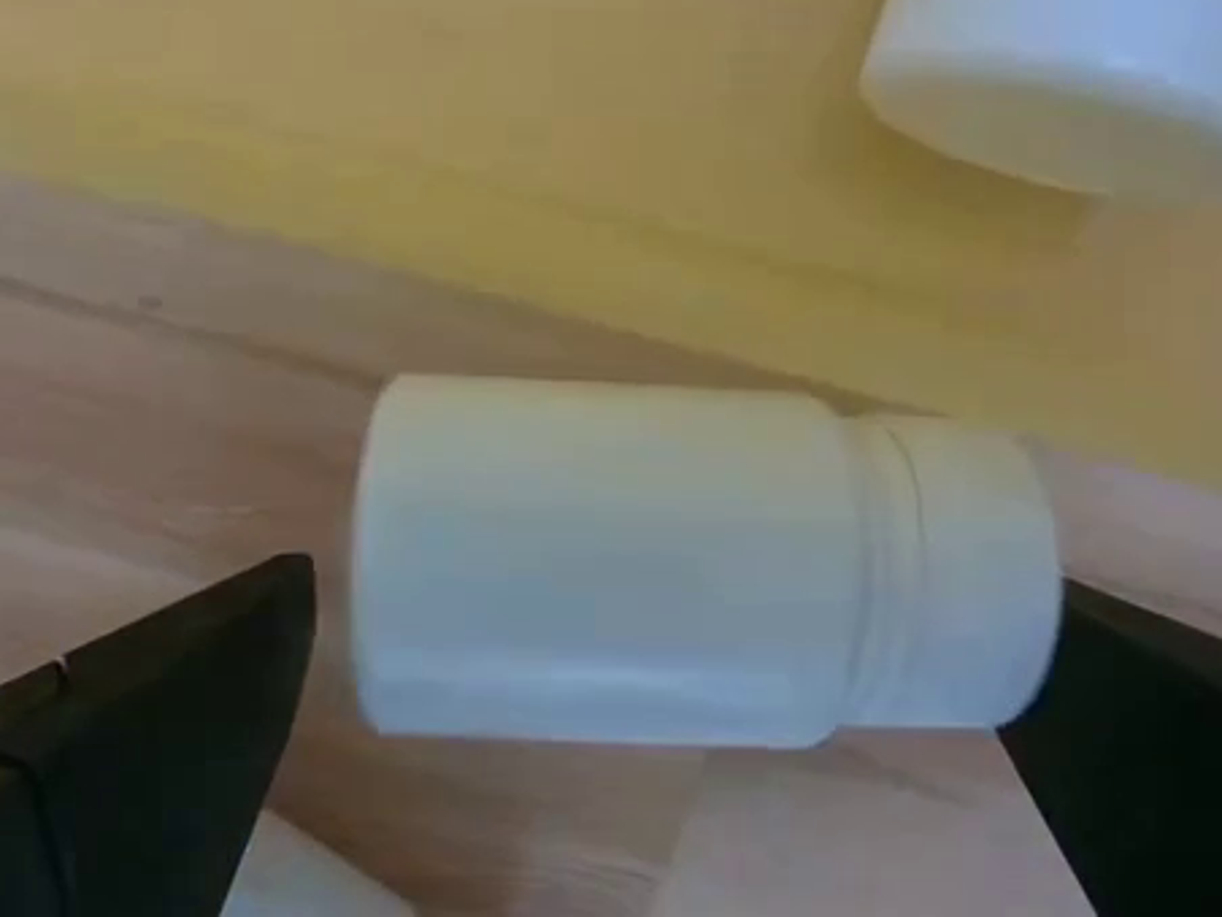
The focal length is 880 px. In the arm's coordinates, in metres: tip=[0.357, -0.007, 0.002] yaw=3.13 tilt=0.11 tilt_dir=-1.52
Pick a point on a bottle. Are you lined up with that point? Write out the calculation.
Bottle: at (701, 566)
Spot straight below the gripper: (640, 584)
Gap right in the image ~ 0.004 m
Gap up in the image ~ 0.013 m
Image right, in the arm's axes = (cos(yaw), sin(yaw)) = (cos(3.13), sin(3.13)) = (-1.000, 0.012)
Image up, in the arm's axes = (-sin(yaw), cos(yaw)) = (-0.012, -1.000)
Move = gap right * image right + gap up * image up = 0.004 * (-1.000, 0.012) + 0.013 * (-0.012, -1.000) = (-0.004, -0.013) m
New position = tip + move = (0.357, -0.007) + (-0.004, -0.013) = (0.353, -0.020) m
Length of the move = sqrt((-0.004)**2 + (-0.013)**2) = 0.014 m
Lined up (within 0.02 m)? 0.014 < 0.02, so yes
